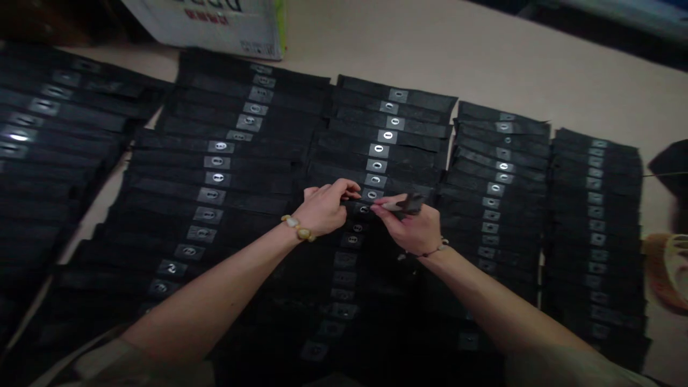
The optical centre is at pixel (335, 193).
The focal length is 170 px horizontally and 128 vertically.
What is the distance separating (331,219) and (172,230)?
10.02 inches

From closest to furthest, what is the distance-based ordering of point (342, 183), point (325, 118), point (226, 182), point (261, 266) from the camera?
1. point (261, 266)
2. point (342, 183)
3. point (226, 182)
4. point (325, 118)

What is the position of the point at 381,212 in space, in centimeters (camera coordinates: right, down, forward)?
(7.0, 3.8, 25.9)

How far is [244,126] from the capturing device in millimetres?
310

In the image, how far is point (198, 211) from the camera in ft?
0.907

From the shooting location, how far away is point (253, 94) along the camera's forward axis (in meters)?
0.318

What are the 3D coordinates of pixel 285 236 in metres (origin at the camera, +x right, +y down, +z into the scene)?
(-0.065, 0.073, 0.217)

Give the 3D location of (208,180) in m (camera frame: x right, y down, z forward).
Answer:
(-0.215, -0.030, 0.286)

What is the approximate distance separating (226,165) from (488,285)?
0.444m

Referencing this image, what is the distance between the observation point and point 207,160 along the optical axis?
0.290 meters

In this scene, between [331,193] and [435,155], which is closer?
[331,193]

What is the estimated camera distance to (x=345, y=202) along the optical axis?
1.043 ft

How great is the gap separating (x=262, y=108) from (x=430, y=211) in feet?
1.223

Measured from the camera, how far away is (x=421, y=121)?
0.369 m

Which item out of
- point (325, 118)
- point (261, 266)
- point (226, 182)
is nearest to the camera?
point (261, 266)

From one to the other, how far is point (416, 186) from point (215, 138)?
1.292 feet

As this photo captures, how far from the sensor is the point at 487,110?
40.1 cm

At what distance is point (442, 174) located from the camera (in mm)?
358

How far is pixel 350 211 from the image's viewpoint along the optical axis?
0.310 m

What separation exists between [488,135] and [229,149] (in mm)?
549

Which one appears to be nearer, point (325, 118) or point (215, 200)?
point (215, 200)

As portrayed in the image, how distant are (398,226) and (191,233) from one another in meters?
0.319

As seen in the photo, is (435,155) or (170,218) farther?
(435,155)
